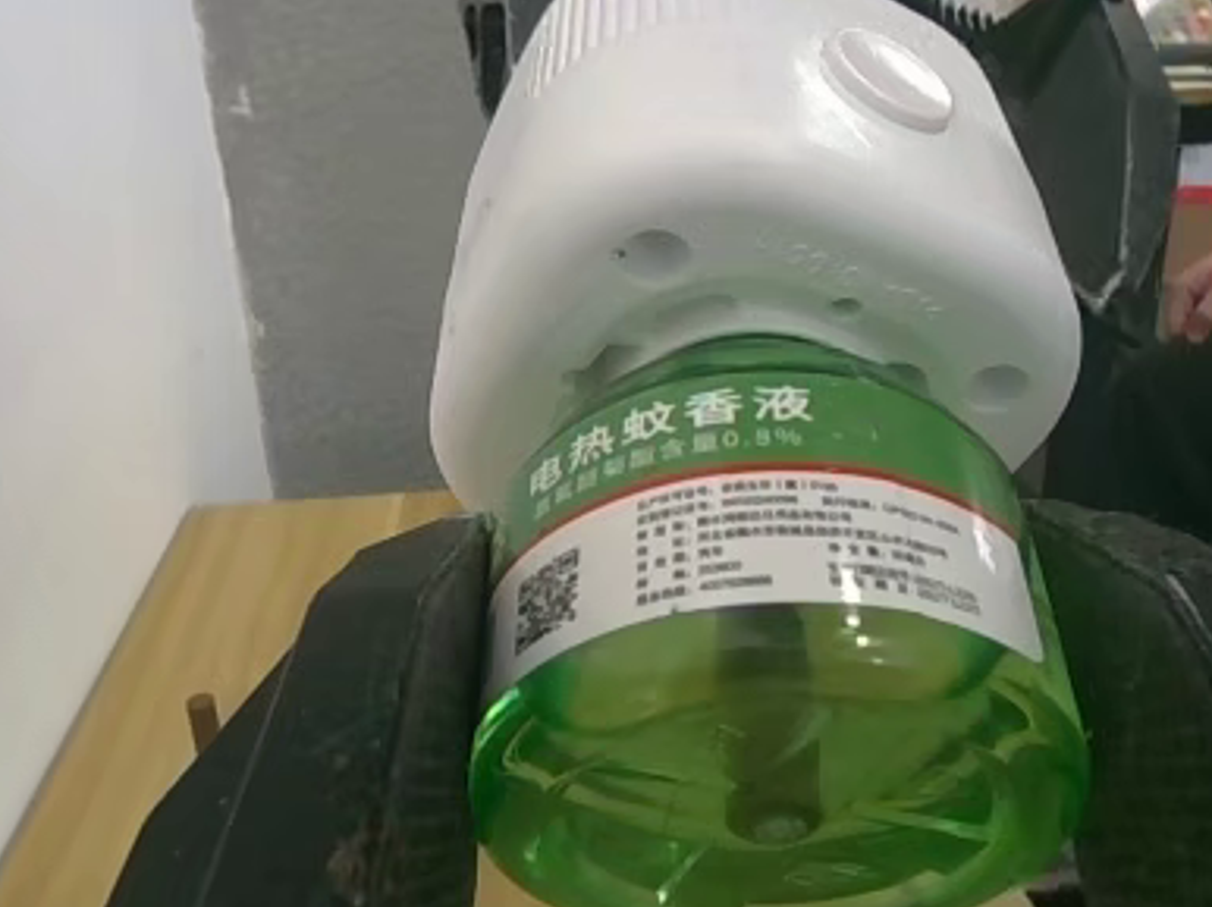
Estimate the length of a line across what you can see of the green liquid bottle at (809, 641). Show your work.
Real span ≈ 3.4 cm
Endpoints: (494, 641), (1056, 641)
Span in the image = 1056 - 494 = 562 px
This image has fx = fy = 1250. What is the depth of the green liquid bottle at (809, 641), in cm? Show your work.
Depth = focal length × real span / span in the image = 1250 × 3.4 / 562 = 7.6 cm
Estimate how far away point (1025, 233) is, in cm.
9.2
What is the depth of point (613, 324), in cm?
9.0
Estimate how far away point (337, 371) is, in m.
0.698
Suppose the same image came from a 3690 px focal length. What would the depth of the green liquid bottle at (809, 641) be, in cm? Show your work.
Depth = focal length × real span / span in the image = 3690 × 3.4 / 562 = 22.3 cm
